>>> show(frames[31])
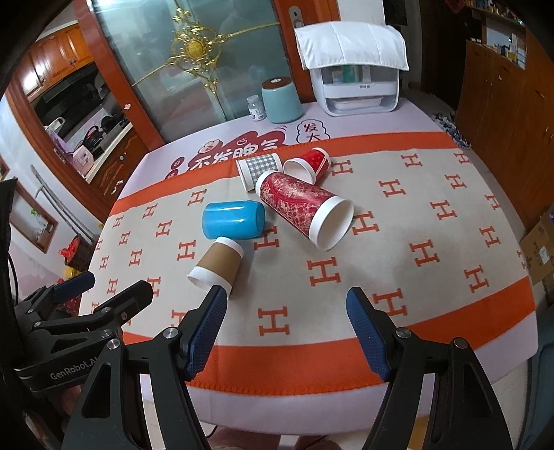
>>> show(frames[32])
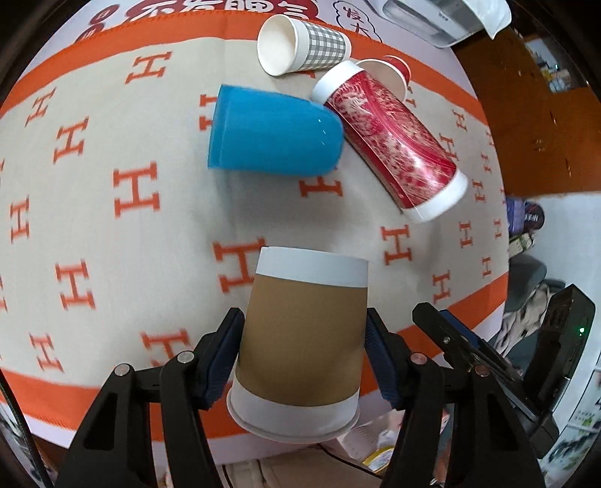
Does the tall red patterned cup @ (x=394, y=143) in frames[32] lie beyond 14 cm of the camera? Yes.
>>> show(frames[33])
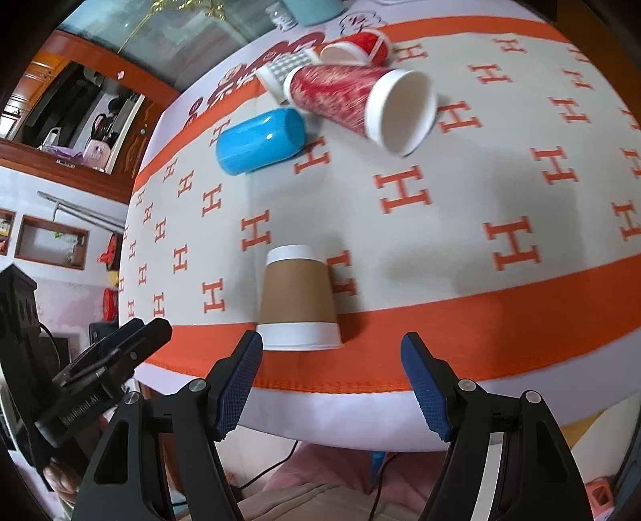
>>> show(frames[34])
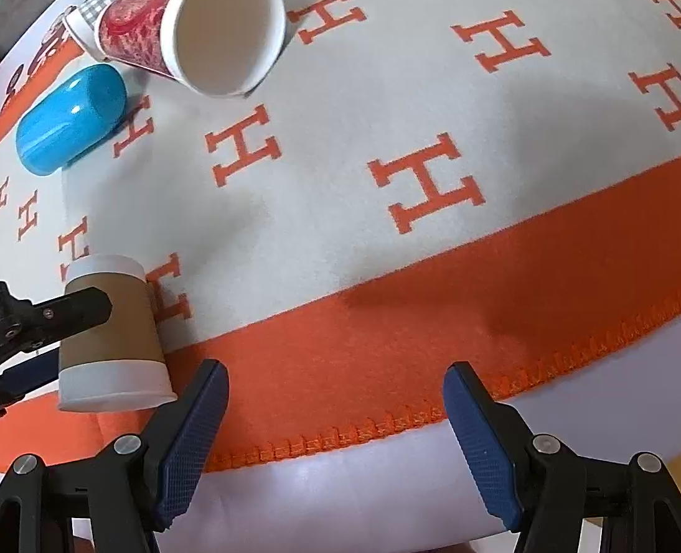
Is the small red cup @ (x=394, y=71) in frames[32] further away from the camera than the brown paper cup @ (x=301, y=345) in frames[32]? Yes.
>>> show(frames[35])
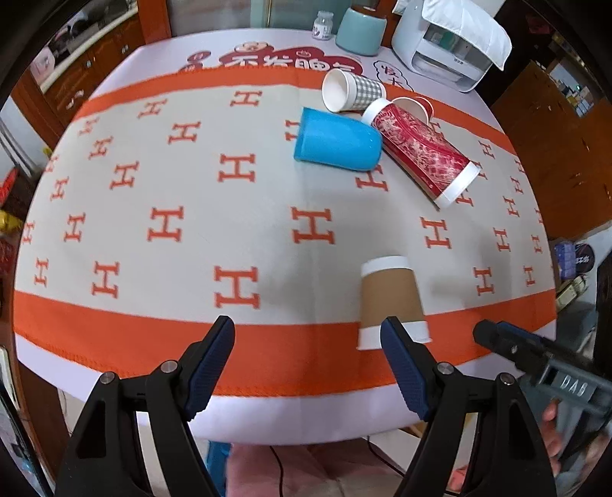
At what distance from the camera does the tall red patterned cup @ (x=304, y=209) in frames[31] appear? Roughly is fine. 32 cm.
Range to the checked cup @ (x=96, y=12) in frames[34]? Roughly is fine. 25 cm.
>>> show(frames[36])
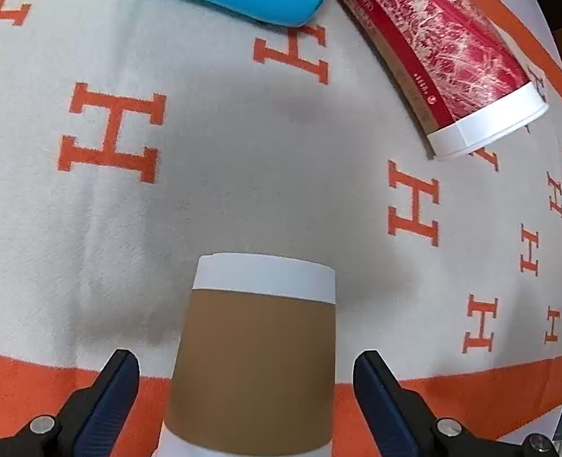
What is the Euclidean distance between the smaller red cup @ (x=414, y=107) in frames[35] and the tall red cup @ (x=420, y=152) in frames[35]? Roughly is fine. 11 cm.
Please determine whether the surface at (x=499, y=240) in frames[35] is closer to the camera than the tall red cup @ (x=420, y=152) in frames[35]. No.
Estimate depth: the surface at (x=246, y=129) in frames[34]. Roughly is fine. 24 cm.
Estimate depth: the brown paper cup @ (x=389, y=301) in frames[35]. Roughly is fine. 21 cm.
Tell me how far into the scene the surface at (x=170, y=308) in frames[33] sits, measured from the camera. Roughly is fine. 37 cm.
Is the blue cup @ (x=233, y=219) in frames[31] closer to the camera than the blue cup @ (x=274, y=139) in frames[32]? No.
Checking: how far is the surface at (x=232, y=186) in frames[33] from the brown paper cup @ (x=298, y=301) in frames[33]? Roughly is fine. 25 cm.
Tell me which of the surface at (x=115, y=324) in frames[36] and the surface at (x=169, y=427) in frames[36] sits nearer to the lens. The surface at (x=169, y=427) in frames[36].
